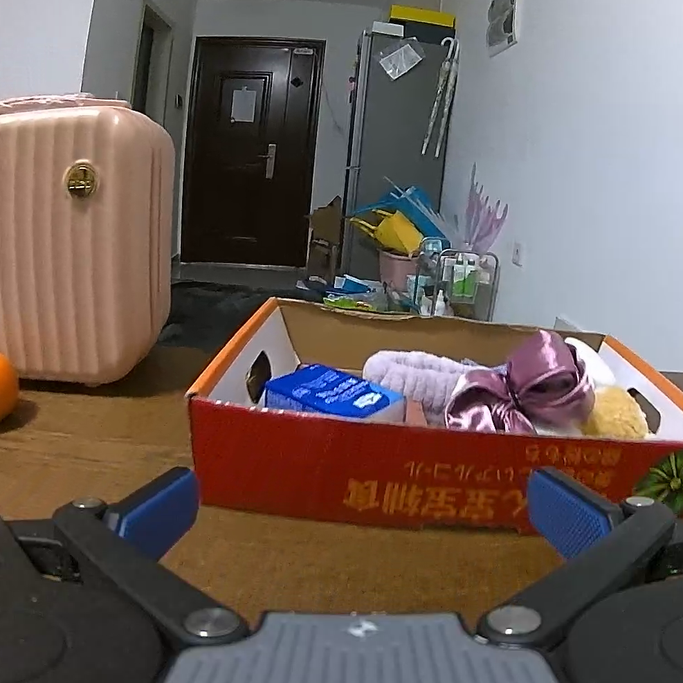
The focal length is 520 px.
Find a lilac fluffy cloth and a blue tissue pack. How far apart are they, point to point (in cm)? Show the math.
Lilac fluffy cloth: at (410, 369), depth ≈ 37.4 cm
Blue tissue pack: at (332, 394), depth ≈ 31.0 cm
Gap in the image plane ≈ 5.3 cm
Depth gap = 37.4 - 31.0 = 6.4 cm
Total distance = √(gap in the image plane² + depth gap²) = √(5.3² + 6.4²) = 8.3 cm
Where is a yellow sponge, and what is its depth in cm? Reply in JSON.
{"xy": [620, 412], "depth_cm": 33.1}
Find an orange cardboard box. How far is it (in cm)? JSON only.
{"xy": [436, 470], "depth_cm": 26.6}
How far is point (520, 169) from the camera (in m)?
1.812
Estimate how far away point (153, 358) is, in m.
0.485
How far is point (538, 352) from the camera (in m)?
0.300
